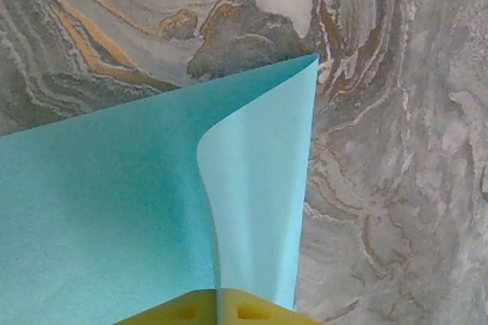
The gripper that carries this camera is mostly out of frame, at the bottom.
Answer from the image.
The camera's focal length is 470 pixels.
According to the camera on the gripper, do we move up or down to point at the paper at [96, 213]? Answer in a sentence.
In the wrist camera image, pointing straight at the paper at [96, 213] requires the gripper to move up.
Relative to the hand, does the paper at [96, 213] fall on the left or right? Answer in a sentence.
For alignment with the paper at [96, 213], the direction of travel is left.
How much does the wrist need to advance for the fingertips to be even with the paper at [96, 213]? Answer in a sentence.
Measured along the approach axis, the fingertips are short of the paper at [96, 213] by 0.017 m.
